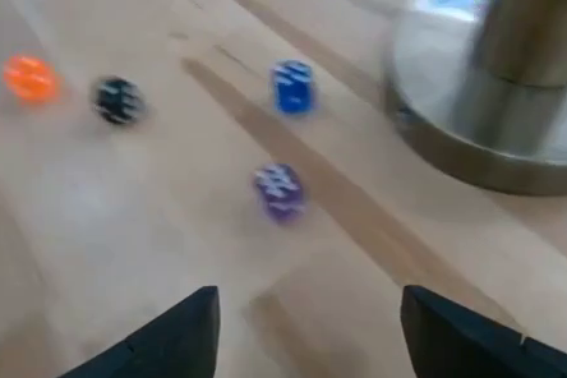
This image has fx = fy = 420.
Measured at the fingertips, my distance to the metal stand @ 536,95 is 99 millimeters.
